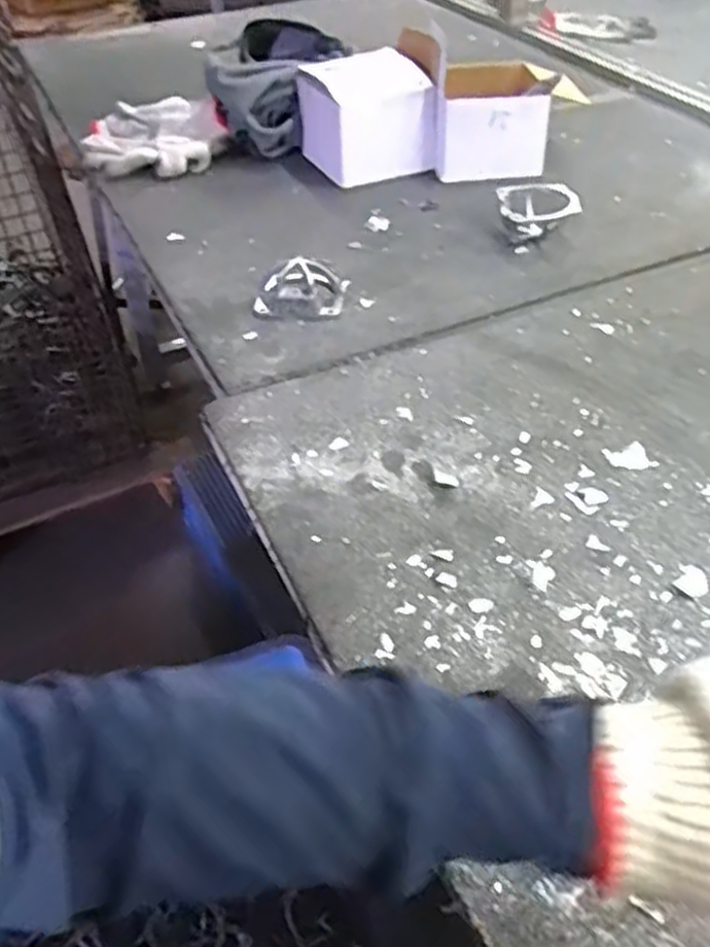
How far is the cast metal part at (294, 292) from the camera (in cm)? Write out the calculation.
Opposite edges: (260, 289), (346, 289)
Physical size: about 8.4 cm
Apparent size = 346 - 260 = 86 px
Focal length: about 820 px
Distance from the camera = focal length * physical size / apparent size = 820 * 8.4 / 86 = 80.1 cm
